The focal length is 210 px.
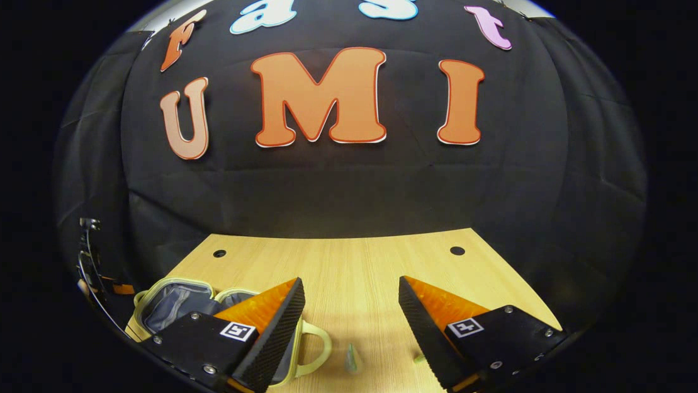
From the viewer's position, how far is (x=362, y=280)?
1.677 feet

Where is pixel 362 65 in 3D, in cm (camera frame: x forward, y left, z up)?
(42.3, -3.6, 38.3)

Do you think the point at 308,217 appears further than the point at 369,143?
Yes

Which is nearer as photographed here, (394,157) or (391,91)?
(391,91)

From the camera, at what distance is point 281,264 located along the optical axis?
0.586 metres

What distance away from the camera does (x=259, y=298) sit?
0.358 ft

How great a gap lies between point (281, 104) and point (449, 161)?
525 mm

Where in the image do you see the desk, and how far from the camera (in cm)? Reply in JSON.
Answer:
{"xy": [344, 262], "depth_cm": 59.4}

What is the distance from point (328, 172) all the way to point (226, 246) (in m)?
0.522

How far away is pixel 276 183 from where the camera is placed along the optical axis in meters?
0.605

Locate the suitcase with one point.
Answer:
(174, 303)

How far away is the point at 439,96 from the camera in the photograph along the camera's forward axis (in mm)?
465

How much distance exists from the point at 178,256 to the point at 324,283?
711mm

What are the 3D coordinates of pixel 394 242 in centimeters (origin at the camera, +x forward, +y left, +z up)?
(67.8, -15.9, -18.2)

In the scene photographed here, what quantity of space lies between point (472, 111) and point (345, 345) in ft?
2.485

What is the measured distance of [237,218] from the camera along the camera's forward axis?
2.223ft

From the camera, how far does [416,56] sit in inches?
15.95

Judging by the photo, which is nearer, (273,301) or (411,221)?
(273,301)

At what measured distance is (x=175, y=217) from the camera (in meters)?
0.672
